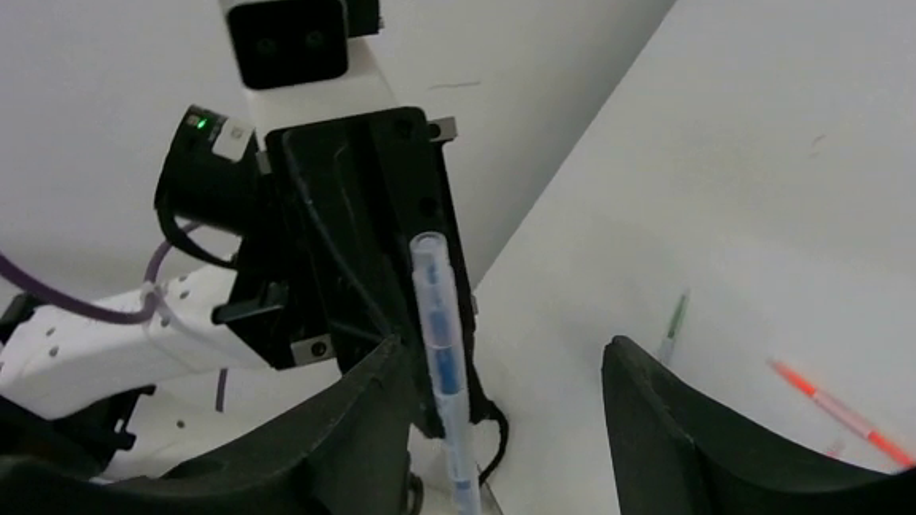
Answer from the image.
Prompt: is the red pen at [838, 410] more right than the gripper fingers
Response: yes

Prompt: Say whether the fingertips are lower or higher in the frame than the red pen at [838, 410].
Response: higher

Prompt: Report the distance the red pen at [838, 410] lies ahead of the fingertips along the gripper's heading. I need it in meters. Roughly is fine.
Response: 0.12 m

